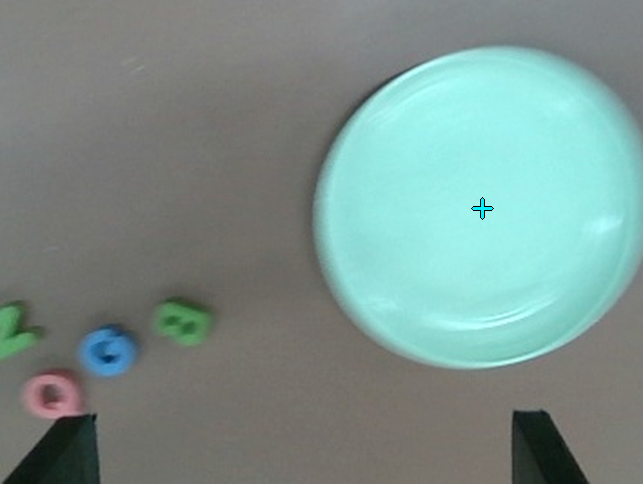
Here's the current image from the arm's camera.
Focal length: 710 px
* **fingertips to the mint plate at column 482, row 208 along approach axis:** 11.2 inches
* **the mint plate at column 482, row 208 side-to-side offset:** 3.8 inches to the right
